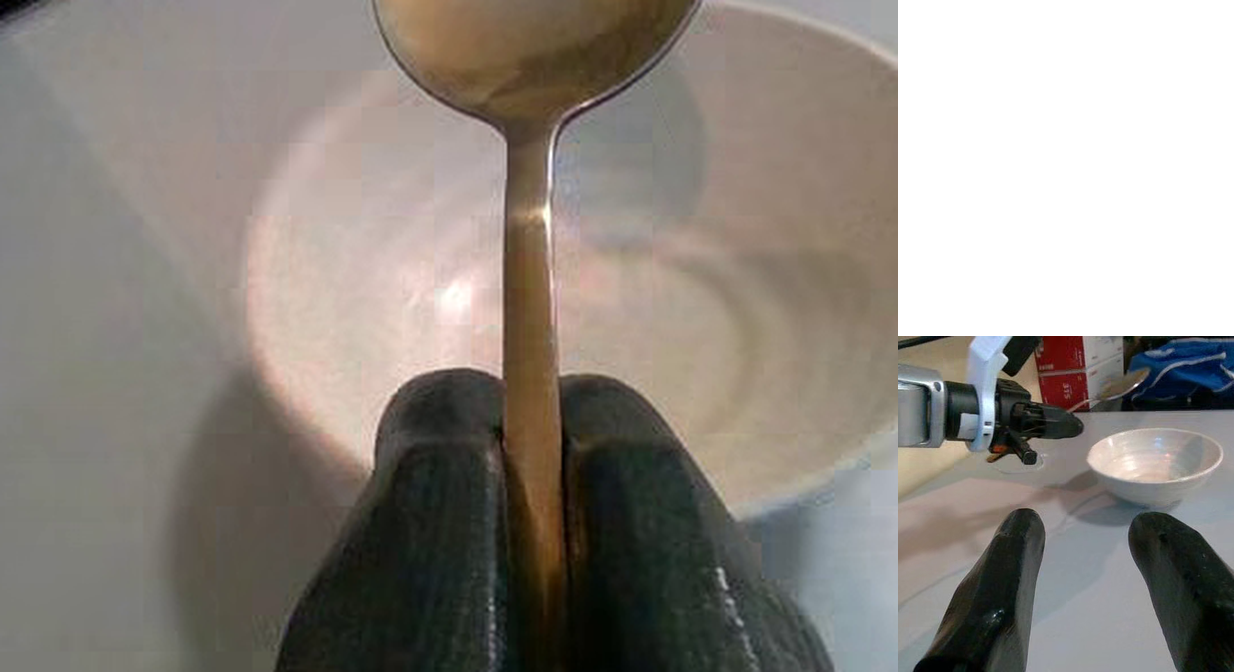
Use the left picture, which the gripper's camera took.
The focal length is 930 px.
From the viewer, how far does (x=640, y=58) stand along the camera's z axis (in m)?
0.12

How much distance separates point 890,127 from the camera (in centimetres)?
20.4

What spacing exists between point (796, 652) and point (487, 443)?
0.03 metres

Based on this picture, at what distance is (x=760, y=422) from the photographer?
0.680 ft

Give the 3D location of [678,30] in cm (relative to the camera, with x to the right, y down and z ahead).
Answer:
(2.9, -3.9, 11.8)

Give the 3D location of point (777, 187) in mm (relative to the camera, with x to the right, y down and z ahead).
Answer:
(80, -36, 224)

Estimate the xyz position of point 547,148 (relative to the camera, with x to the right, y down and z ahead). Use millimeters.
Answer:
(13, -24, 120)

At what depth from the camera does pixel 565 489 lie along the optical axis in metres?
0.08

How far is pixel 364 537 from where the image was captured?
0.07 m

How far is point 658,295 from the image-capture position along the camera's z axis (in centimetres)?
23.3

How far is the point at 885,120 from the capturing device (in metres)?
0.20

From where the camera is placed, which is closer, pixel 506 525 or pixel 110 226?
pixel 506 525

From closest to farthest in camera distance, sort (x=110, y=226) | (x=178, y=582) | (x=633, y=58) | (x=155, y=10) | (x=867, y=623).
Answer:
(x=633, y=58) → (x=867, y=623) → (x=178, y=582) → (x=110, y=226) → (x=155, y=10)

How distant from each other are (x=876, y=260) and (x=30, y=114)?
351 mm

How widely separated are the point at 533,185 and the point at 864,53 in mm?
128

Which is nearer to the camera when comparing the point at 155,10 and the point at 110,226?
the point at 110,226

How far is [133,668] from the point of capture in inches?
8.73

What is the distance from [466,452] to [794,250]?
169mm

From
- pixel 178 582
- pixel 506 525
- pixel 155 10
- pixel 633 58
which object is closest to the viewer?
pixel 506 525

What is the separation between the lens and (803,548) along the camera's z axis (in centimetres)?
20.0

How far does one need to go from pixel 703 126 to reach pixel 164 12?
0.990ft

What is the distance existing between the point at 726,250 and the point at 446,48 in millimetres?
127

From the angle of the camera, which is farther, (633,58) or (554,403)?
(633,58)
